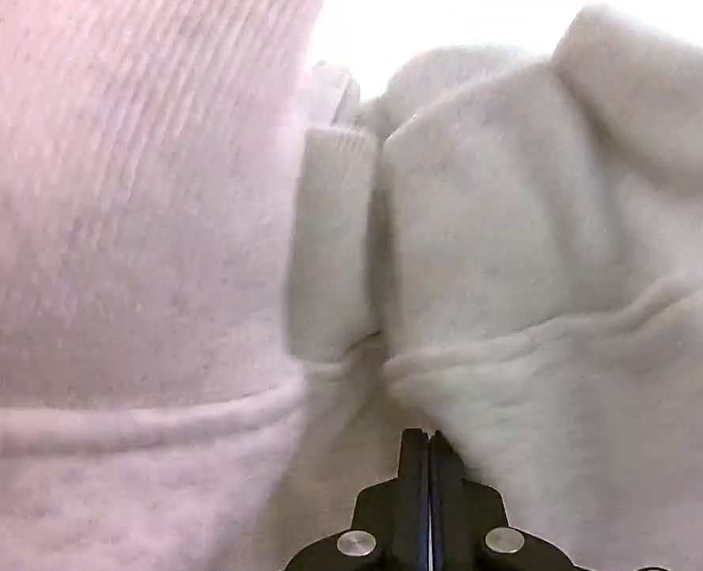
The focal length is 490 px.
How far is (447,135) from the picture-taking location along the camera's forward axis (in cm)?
11.7

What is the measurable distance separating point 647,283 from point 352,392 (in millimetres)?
78

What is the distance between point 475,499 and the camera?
0.281ft

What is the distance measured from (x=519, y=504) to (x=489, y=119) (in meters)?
0.094

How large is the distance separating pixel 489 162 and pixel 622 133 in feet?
0.123

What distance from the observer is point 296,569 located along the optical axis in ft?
0.223

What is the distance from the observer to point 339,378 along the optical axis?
121 millimetres

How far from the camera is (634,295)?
0.100 metres

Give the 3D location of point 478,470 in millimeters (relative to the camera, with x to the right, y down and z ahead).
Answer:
(28, 41, 99)

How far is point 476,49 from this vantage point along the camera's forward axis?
12.6 cm

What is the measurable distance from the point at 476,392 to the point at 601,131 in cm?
7.6

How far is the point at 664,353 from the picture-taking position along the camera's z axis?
0.095 meters

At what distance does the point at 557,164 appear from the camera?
109 millimetres

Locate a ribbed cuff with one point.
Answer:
[49, 141]

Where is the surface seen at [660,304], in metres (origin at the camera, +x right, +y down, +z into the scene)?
(0.070, 0.004, 0.095)
